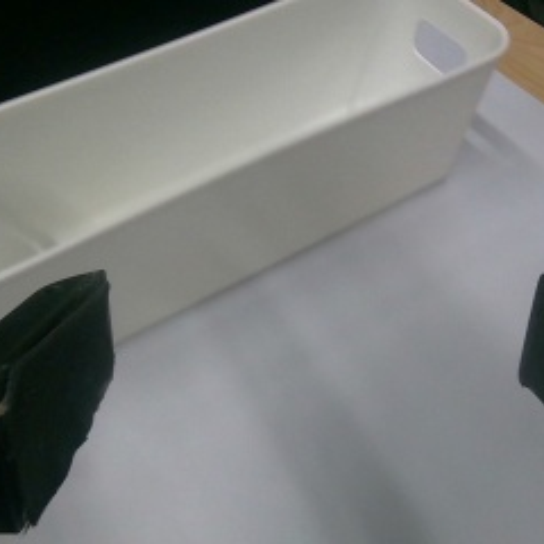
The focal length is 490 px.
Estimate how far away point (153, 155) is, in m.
0.290
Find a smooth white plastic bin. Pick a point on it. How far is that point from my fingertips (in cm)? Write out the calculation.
Where the fingertips would meet: pixel (305, 300), depth ≈ 11.2 cm
Smooth white plastic bin: pixel (173, 168), depth ≈ 30.5 cm
Forward = object depth - fingertip depth = 30.5 - 11.2 = 19.3 cm
Right of the fingertips ≈ -6.7 cm
Down from the fingertips ≈ -7.0 cm
Straight-line distance = sqrt(forward^2 + right^2 + down^2) = sqrt(19.3^2 + (-6.7)^2 + (-7.0)^2) = 21.6 cm
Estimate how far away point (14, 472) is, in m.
0.062
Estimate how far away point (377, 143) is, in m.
0.236
